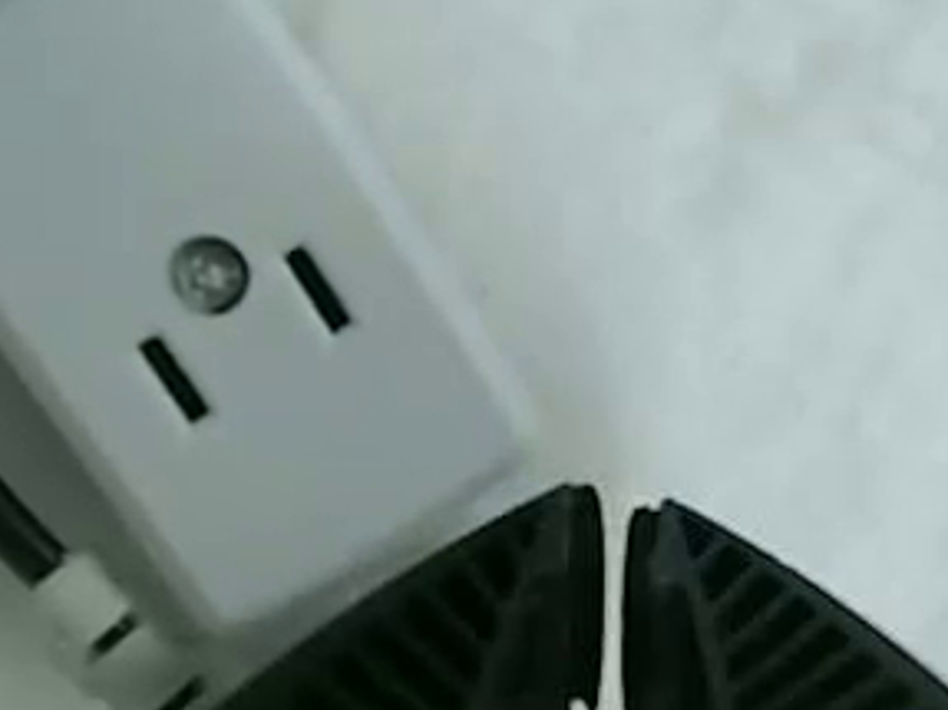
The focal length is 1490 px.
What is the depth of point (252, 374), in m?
0.111
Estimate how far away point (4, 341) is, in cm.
10.8
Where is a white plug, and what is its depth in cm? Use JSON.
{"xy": [166, 216], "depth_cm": 10.9}
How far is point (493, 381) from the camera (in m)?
0.114
